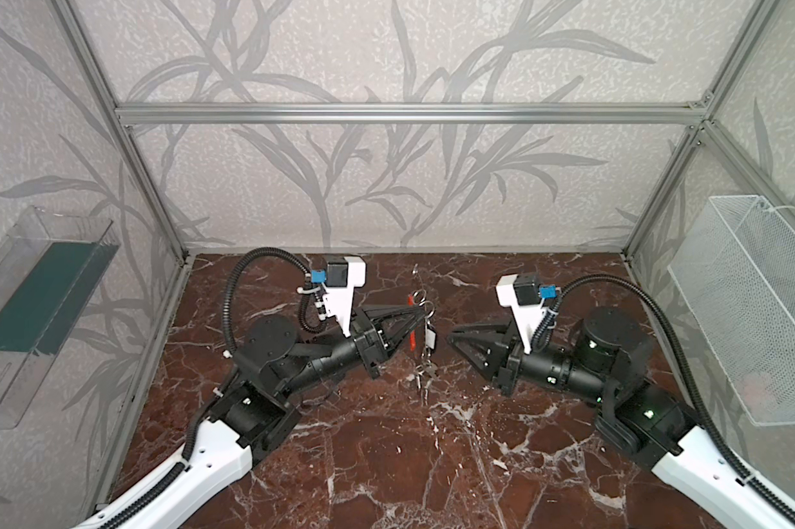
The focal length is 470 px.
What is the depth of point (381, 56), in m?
0.911
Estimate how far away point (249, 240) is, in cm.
126.9
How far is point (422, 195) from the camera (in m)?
1.160
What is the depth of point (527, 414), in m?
0.952
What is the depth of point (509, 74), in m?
0.937
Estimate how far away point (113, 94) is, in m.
0.937
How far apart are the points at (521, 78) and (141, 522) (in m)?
0.953
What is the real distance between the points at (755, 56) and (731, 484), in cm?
81.5
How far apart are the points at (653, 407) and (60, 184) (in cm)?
98.6
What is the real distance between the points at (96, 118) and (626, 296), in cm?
123.1
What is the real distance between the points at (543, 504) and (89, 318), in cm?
92.1
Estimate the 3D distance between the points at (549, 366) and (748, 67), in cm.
76.9
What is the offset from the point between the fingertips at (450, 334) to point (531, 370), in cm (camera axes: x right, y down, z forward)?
9.1, 3.8, -6.1
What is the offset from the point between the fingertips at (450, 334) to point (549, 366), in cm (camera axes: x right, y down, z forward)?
10.9, 3.2, -7.0
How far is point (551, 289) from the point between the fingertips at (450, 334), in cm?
15.2
